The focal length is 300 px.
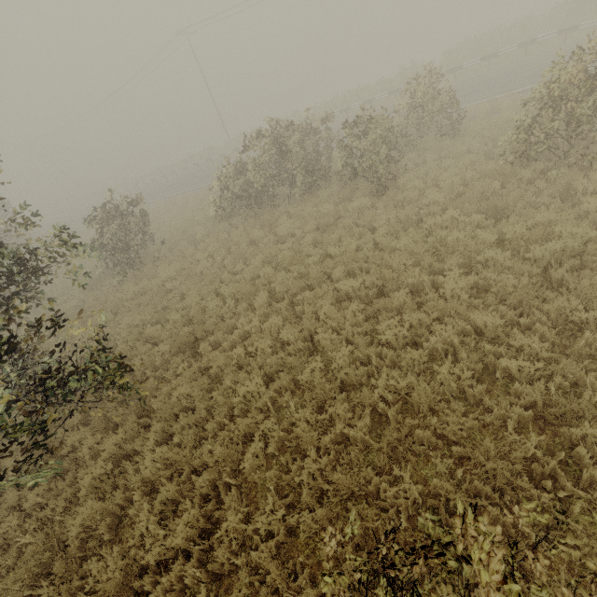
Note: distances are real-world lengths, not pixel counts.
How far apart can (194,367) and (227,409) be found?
5.61 feet

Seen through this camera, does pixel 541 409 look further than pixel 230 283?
No

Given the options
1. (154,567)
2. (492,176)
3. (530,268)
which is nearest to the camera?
(154,567)

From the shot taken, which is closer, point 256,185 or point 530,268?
point 530,268

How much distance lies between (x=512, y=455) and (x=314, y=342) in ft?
13.1

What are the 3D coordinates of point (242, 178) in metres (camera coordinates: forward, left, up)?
(14.13, 2.63, 5.68)

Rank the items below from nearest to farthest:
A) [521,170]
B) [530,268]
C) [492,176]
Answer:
[530,268] → [521,170] → [492,176]

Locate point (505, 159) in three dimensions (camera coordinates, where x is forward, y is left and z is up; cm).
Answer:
(905, -626, 420)

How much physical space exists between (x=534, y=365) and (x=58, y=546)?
8881 mm

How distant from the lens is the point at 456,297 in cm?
612

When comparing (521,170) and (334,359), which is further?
(521,170)

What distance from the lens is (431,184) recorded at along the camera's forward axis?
10703 millimetres

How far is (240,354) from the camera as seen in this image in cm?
714

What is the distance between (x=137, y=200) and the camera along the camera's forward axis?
46.6 feet

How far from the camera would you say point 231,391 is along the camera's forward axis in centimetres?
642

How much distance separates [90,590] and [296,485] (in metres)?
3.66

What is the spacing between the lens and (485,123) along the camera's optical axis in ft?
40.9

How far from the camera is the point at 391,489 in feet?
13.2

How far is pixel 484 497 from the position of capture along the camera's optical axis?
3.75m

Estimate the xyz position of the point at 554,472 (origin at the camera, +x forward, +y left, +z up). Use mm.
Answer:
(3732, -3202, -2175)

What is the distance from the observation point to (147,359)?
8359mm
